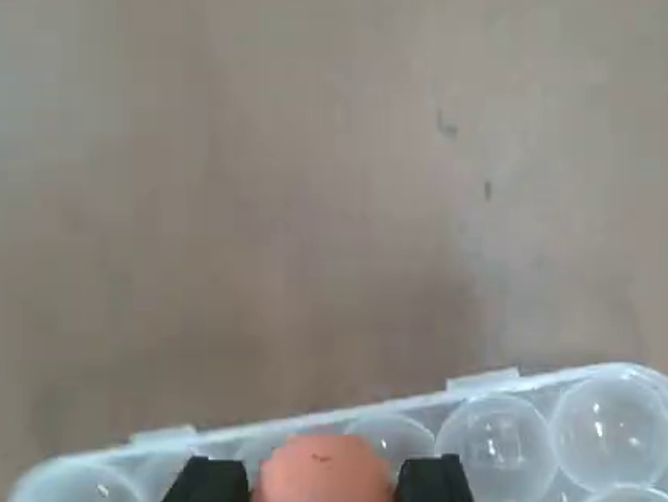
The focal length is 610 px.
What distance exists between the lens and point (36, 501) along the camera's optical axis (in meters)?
0.280

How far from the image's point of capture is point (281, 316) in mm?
296

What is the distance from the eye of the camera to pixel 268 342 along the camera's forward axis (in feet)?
0.972

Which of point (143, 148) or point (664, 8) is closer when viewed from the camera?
point (664, 8)

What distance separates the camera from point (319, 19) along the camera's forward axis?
11.71 inches

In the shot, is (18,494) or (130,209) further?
(130,209)

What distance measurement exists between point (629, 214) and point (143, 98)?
0.787ft

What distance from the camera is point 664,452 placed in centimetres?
23.8

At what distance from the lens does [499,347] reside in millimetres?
276

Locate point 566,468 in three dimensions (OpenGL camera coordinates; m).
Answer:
(0.099, -0.092, -0.247)

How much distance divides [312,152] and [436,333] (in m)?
0.104

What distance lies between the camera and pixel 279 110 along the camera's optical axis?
0.984ft

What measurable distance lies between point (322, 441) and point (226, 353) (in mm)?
171

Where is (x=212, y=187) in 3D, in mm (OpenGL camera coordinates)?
(-59, 31, -305)

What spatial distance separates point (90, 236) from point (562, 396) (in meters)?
0.241

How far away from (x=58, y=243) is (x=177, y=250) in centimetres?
6.5

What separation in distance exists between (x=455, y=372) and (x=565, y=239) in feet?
0.260

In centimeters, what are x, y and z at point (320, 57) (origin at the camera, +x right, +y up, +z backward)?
(-0.6, 9.2, -29.7)

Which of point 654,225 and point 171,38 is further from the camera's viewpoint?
point 171,38

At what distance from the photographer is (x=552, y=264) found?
27.3 cm

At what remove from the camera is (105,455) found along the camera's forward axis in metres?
0.273
